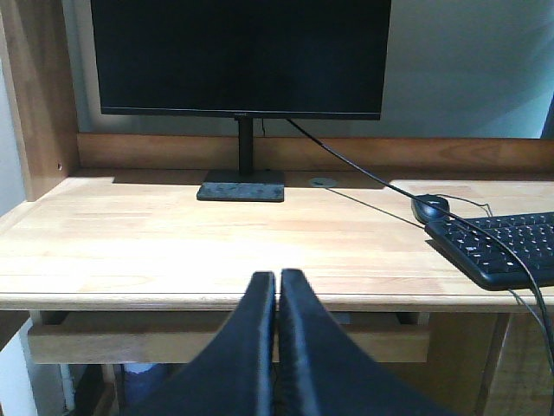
From where this photo was taken, how far away is the monitor at <241, 56> (centimetres)? -> About 81.1 cm from the camera.
When you look at this picture and think about how far things are from the camera, which would you say is nearer, the point at <118, 32> or the point at <332, 165>? -> It's the point at <118, 32>.
How long would a straight line from the point at <332, 165> to the monitor at <241, 56> be (centimetres)? -> The distance is about 34.8 cm.
How far off is the point at <287, 341> from whoever took this picture (centimetres)? -> Looks like 9.4 cm.
How far away does the point at <41, 81> sit from the point where this was shot (centimetres)? -> Estimated at 81.0 cm.
What's the camera depth reading for the point at <27, 231> (centimetres)? -> About 68.4 cm from the camera.
